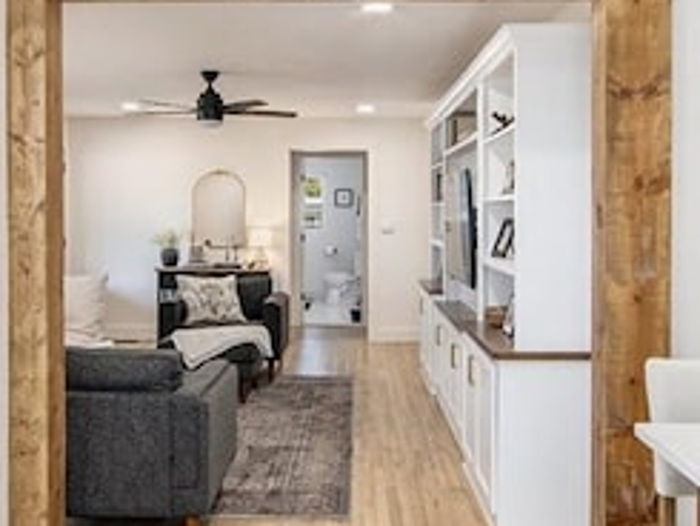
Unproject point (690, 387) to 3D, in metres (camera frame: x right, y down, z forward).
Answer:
(0.92, 0.33, 2.22)

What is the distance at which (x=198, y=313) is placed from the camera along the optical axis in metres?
7.25

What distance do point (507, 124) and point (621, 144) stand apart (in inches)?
62.4

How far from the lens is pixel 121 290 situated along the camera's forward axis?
9.33 meters

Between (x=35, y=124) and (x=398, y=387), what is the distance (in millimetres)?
4250

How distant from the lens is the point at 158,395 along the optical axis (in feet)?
11.0

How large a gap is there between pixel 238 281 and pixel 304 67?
2.37 m

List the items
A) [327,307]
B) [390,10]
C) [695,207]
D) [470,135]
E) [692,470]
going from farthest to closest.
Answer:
[327,307] > [470,135] > [390,10] > [695,207] > [692,470]

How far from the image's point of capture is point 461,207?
5661 millimetres

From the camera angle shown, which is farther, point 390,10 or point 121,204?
point 121,204

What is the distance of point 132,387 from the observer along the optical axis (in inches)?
132

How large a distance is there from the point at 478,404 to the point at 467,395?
0.41 metres

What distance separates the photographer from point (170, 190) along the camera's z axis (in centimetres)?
930

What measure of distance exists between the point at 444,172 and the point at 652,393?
4.55 metres

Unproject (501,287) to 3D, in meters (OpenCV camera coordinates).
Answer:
(0.89, 0.13, 4.79)

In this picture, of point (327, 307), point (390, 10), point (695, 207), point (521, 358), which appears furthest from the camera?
point (327, 307)

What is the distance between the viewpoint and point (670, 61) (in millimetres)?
2853

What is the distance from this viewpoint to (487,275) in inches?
188

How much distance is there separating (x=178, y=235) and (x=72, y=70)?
3.15m

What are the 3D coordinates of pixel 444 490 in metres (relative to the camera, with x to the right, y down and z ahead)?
(0.47, 1.13, 4.13)

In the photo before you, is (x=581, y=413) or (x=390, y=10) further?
(x=390, y=10)

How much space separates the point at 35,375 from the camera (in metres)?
2.96

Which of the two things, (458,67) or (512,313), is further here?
(458,67)
